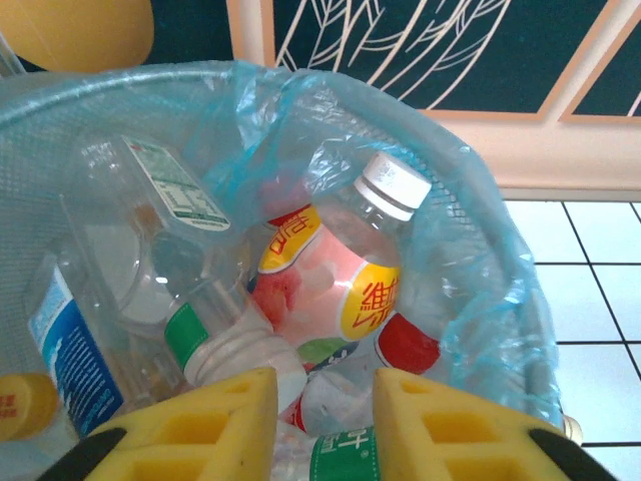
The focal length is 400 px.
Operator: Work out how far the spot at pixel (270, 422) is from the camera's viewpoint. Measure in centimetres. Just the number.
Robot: 8.5
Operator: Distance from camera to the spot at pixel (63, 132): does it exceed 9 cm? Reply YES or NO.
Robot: YES
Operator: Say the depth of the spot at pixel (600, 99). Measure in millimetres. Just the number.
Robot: 452
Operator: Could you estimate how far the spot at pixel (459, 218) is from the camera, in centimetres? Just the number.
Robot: 17.3
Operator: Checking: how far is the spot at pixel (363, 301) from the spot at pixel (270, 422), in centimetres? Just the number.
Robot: 9.5
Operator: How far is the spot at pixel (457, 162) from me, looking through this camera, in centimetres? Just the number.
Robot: 18.4
